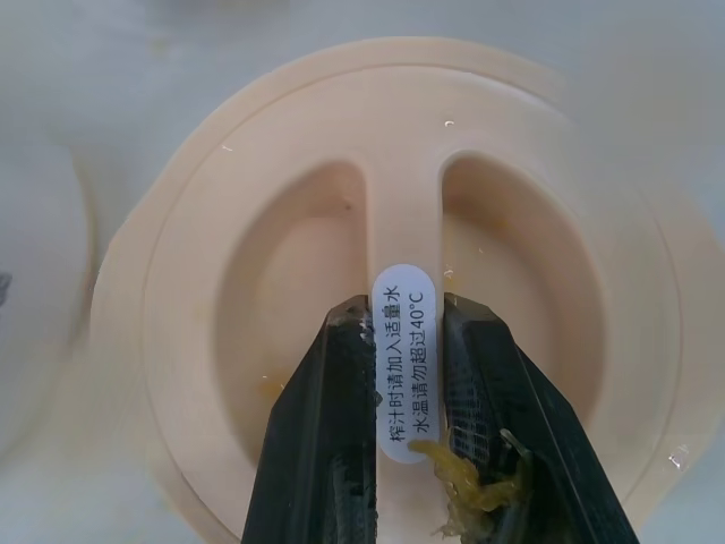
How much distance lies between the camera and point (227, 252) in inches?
4.16

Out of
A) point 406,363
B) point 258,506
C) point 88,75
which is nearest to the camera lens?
point 258,506

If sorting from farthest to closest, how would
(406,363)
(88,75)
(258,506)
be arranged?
(88,75) > (406,363) > (258,506)

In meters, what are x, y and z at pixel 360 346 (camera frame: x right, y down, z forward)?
(0.000, 0.012, 0.074)

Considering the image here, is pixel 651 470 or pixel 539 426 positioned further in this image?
pixel 651 470

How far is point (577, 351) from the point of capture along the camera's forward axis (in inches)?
4.15

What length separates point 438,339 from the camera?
0.295ft

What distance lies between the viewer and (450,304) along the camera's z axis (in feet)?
0.300

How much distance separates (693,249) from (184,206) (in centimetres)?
12.1

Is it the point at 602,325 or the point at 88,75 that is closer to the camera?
the point at 602,325

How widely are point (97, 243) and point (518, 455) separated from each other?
0.129 metres

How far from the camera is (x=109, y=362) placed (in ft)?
0.355

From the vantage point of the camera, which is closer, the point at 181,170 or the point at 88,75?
the point at 181,170

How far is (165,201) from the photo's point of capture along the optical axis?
0.109 metres

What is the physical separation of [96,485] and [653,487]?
0.472ft

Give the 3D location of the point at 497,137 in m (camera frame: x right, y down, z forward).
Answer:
(0.032, -0.032, 0.106)

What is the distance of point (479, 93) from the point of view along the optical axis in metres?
0.109

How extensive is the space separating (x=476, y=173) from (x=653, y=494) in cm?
8.1

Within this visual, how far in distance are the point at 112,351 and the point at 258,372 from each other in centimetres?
3.6

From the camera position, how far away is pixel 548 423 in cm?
6.3

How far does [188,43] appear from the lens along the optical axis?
145 millimetres

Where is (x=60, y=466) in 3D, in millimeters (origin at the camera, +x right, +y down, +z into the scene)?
(-90, 58, 132)
